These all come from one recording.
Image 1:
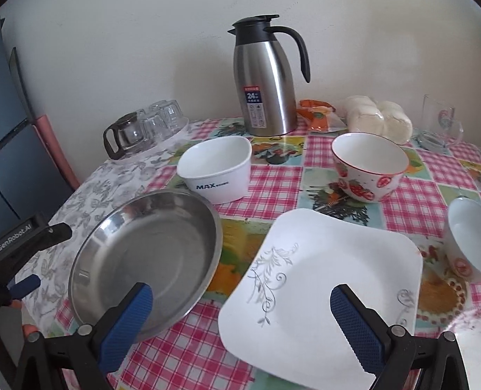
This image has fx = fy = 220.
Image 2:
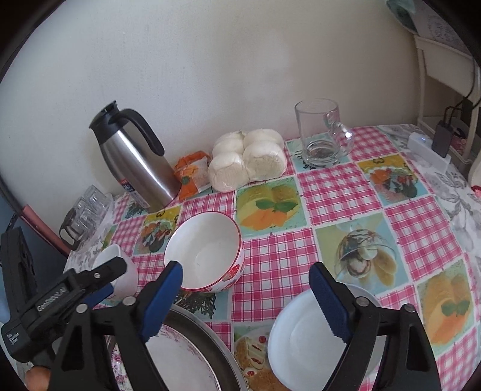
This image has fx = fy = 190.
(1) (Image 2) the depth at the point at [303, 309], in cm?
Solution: The point at [303, 309] sits about 16.0 cm away.
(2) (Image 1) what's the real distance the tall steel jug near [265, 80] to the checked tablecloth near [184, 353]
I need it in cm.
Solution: Around 45.6 cm, point to point.
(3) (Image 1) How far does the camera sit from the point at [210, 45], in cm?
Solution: About 50.4 cm from the camera.
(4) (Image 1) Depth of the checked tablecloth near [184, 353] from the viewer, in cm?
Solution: Looks like 15.6 cm.
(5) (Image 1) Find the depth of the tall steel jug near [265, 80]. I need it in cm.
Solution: It's roughly 38.8 cm from the lens.
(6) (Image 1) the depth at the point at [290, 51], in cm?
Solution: Somewhere near 45.7 cm.
